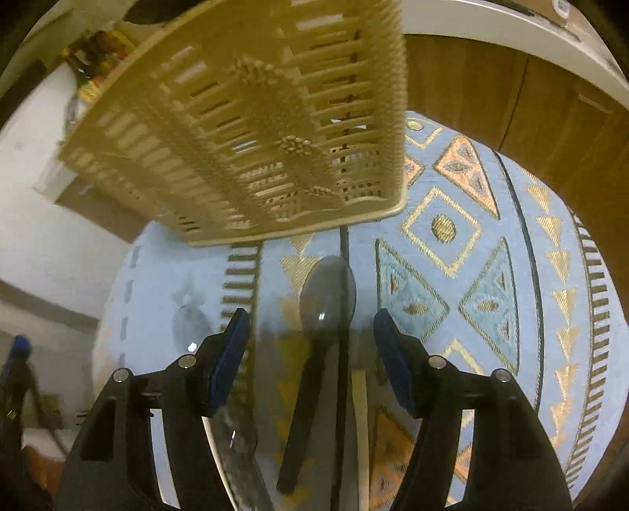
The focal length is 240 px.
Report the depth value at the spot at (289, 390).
0.134 m.
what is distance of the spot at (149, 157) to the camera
The camera is 0.088 m from the spot at (149, 157).
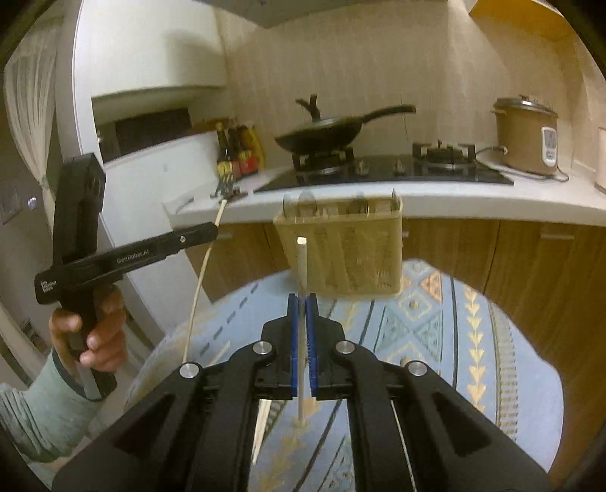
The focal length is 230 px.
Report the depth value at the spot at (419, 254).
0.491 m.
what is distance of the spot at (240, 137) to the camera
The camera is 0.945 m from the spot at (240, 137).
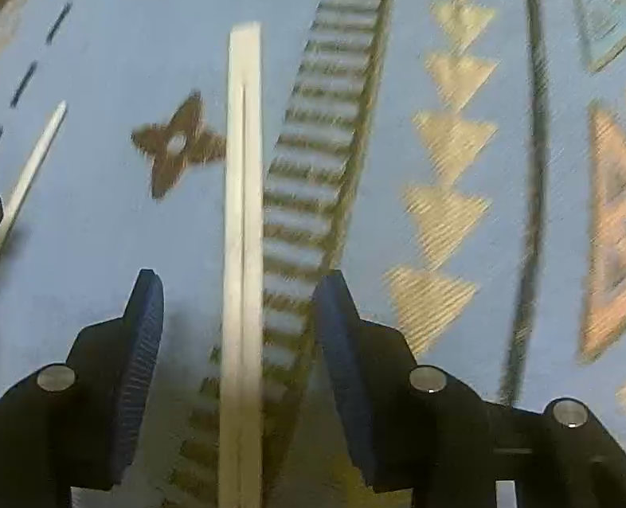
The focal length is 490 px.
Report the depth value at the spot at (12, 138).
0.194 m.
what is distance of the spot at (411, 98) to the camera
The camera is 0.163 m from the spot at (411, 98).
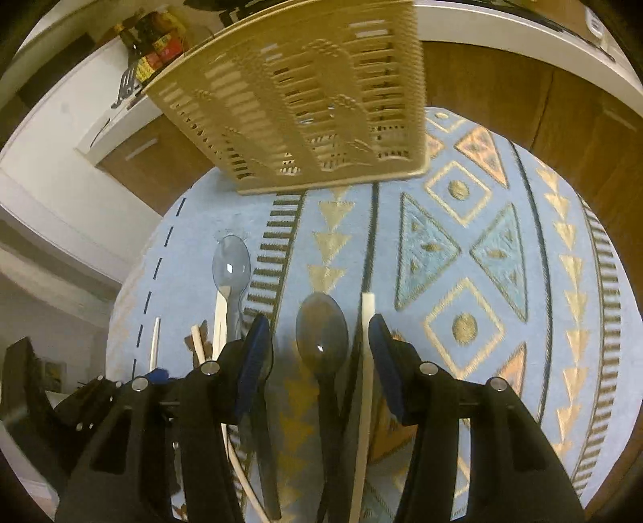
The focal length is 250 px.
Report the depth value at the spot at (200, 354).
0.177 m.
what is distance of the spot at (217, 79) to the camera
The camera is 0.109 m from the spot at (217, 79).
